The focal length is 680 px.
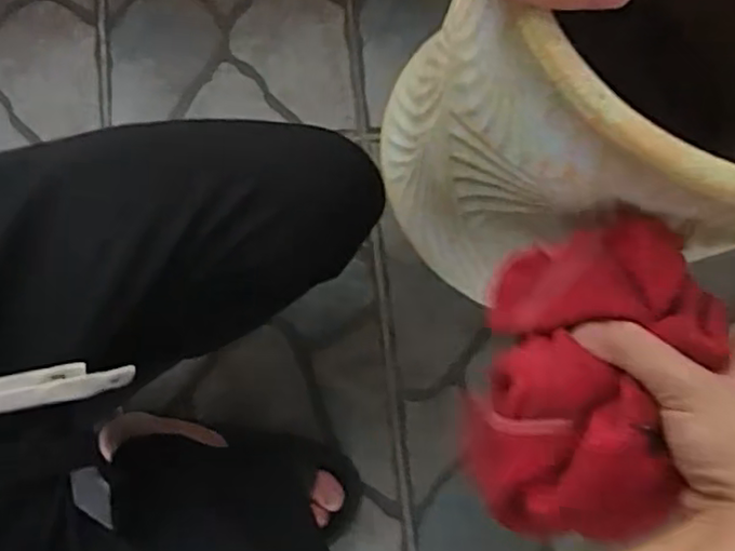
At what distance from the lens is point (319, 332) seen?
0.787m

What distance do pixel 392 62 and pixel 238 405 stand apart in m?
0.443

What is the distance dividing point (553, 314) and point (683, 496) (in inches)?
4.13

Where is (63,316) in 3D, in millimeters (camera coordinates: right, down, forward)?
(-203, 27, 447)

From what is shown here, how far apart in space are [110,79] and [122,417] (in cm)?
39.7

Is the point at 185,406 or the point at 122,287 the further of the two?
the point at 185,406

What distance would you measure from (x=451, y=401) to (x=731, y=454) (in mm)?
467

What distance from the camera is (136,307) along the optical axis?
1.526 feet

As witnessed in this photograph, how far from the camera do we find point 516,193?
488 mm

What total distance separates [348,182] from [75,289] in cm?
23.4

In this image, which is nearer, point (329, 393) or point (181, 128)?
point (181, 128)

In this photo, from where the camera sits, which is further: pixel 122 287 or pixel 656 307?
pixel 122 287

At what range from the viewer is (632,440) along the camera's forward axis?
331 mm

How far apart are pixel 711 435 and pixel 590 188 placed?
0.152 meters

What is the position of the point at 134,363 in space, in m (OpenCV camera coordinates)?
(-0.162, 0.061, 0.469)

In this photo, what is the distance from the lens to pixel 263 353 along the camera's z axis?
0.790 metres

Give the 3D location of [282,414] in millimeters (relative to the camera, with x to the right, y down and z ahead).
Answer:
(-94, 153, 758)

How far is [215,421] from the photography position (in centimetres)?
75.6

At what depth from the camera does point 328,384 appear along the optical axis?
2.516ft

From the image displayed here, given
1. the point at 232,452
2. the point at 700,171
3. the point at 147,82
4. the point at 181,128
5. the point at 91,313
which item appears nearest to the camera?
the point at 700,171

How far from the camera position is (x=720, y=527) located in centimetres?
30.0

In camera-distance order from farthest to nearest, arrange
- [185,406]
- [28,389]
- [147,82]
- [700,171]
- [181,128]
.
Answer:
[147,82]
[185,406]
[181,128]
[28,389]
[700,171]

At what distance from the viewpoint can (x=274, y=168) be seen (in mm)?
538
